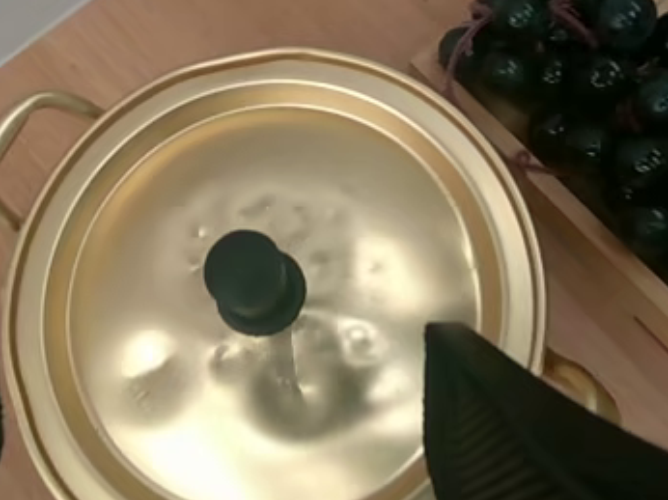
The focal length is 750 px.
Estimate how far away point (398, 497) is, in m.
0.208
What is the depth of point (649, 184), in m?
0.249
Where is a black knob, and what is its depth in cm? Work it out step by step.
Position in the image: (253, 280)
Opposite edges: (220, 314), (283, 251)
Apparent span = sqrt((283 - 220)**2 + (314 - 251)**2) = 89 px
Real span ~ 2.5 cm
Distance = focal length * real span / apparent span = 750 * 2.5 / 89 = 21.1 cm
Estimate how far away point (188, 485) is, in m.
0.221
